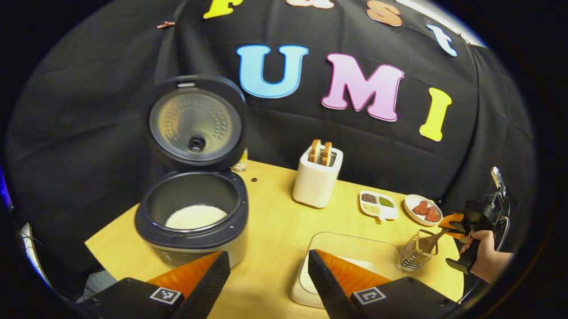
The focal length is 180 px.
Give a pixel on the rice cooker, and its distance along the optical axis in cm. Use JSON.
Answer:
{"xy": [194, 222], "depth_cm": 35.3}

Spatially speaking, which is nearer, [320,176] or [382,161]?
[320,176]

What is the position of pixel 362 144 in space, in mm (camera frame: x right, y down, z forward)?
(359, -84, 759)

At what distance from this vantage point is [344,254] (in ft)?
1.109

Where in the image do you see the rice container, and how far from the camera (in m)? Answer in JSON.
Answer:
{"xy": [353, 247], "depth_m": 0.338}

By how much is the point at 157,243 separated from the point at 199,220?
0.164 metres

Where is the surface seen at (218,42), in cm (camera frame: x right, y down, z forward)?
(-32.0, -71.0, 70.1)

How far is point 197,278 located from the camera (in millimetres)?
80

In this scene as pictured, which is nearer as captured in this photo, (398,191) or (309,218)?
(309,218)

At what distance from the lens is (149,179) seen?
0.841 m

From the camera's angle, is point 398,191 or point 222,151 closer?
point 222,151

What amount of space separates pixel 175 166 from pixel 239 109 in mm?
230

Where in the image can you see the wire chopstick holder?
(417, 250)

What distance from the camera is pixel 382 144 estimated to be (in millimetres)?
737

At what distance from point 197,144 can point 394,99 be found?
798mm

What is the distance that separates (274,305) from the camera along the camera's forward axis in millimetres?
230

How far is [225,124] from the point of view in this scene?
0.349 meters

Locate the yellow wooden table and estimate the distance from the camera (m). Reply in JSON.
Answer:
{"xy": [269, 298], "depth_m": 0.248}

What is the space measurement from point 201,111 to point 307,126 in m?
0.544

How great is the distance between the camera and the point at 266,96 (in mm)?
774

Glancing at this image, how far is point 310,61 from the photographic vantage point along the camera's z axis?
0.680m

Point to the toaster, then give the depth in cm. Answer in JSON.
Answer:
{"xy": [315, 176], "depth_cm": 52.4}
